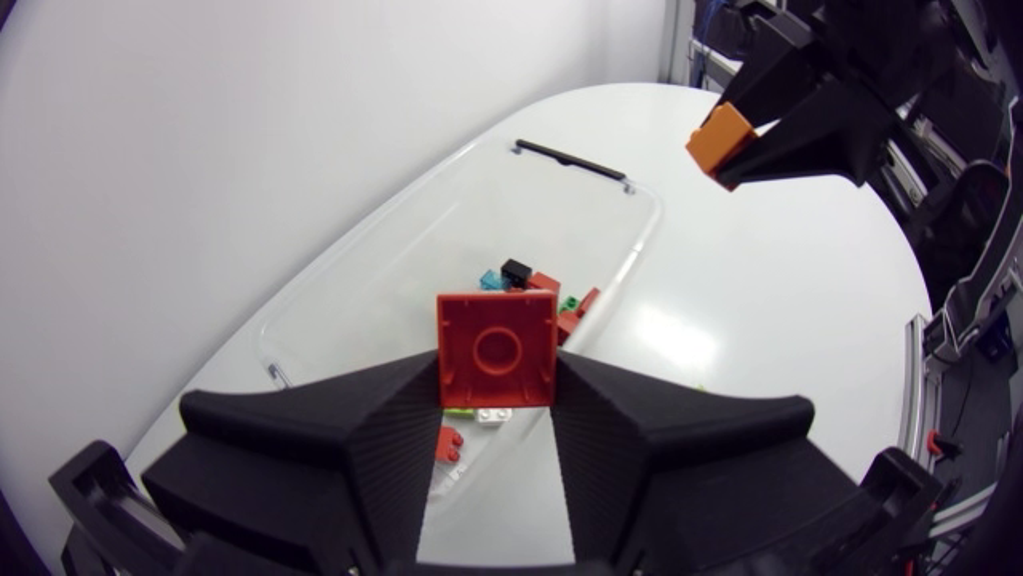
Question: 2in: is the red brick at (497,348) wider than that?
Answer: no

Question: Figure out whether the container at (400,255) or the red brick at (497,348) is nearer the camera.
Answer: red brick

